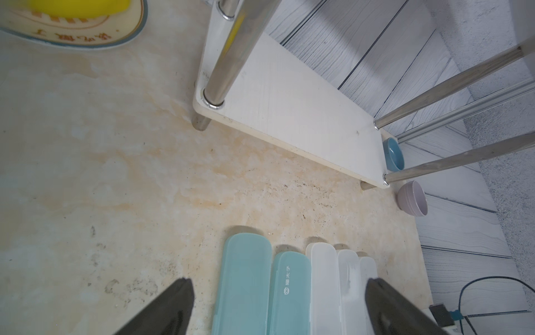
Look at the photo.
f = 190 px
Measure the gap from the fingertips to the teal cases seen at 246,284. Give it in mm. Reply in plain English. The Euclidean distance from the gripper fingertips to the teal cases seen at 246,284 is 186 millimetres.
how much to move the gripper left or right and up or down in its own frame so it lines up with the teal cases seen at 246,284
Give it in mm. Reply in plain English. Aligning the claw with the teal cases seen at 246,284 in gripper coordinates takes 38 millimetres to the left and 149 millimetres down.
